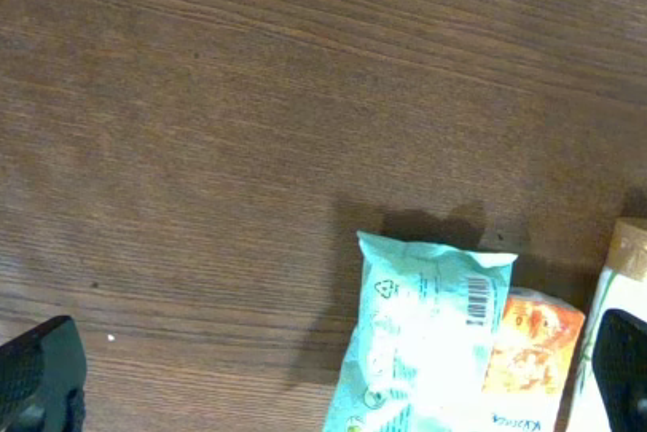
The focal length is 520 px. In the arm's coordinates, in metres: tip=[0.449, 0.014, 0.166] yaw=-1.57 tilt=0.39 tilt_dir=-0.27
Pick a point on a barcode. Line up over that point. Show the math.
Barcode: at (477, 286)
Spot straight below the gripper: (303, 197)
Gap right in the image ≈ 0.084 m
Gap up in the image ≈ -0.040 m
Image right, in the arm's axes = (cos(yaw), sin(yaw)) = (cos(-1.57), sin(-1.57)) = (0.001, -1.000)
Image up, in the arm's axes = (-sin(yaw), cos(yaw)) = (1.000, 0.001)
Move = gap right · image right + gap up · image up = 0.084 · (0.001, -1.000) + (-0.040) · (1.000, 0.001) = (-0.040, -0.084) m
Goal = tip + move = (0.449, 0.014) + (-0.040, -0.084) = (0.409, -0.070) m
Distance to move = √((-0.040)² + (-0.084)²) = 0.093 m
Lined up before moving (within 0.02 m)? 0.093 ≥ 0.02, so no
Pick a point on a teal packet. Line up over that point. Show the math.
Teal packet: at (434, 286)
Spot straight below the gripper: (303, 197)
Gap right in the image ≈ 0.062 m
Gap up in the image ≈ -0.038 m
Image right, in the arm's axes = (cos(yaw), sin(yaw)) = (cos(-1.57), sin(-1.57)) = (0.001, -1.000)
Image up, in the arm's axes = (-sin(yaw), cos(yaw)) = (1.000, 0.001)
Move = gap right · image right + gap up · image up = 0.062 · (0.001, -1.000) + (-0.038) · (1.000, 0.001) = (-0.038, -0.062) m
Goal = tip + move = (0.449, 0.014) + (-0.038, -0.062) = (0.411, -0.048) m
Distance to move = √((-0.038)² + (-0.062)²) = 0.073 m
Lined up before moving (within 0.02 m)? 0.073 ≥ 0.02, so no
